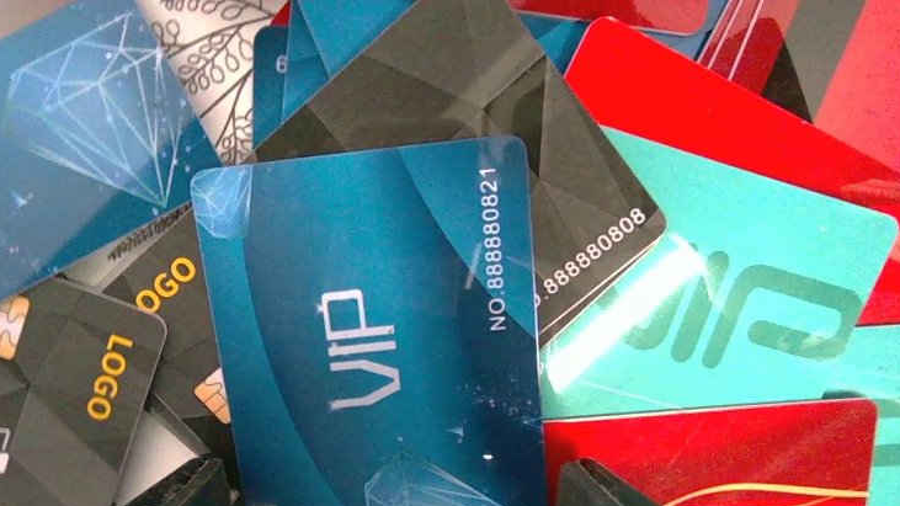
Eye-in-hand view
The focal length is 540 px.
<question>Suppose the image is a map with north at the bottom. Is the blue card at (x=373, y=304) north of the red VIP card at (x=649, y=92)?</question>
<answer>Yes</answer>
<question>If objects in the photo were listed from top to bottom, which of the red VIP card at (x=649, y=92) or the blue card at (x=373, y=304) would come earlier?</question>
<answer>The red VIP card</answer>
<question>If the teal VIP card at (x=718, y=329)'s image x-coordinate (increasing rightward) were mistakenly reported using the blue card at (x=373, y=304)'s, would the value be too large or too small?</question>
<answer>Too small</answer>
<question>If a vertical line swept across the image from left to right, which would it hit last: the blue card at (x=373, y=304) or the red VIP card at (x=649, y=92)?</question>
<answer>The red VIP card</answer>
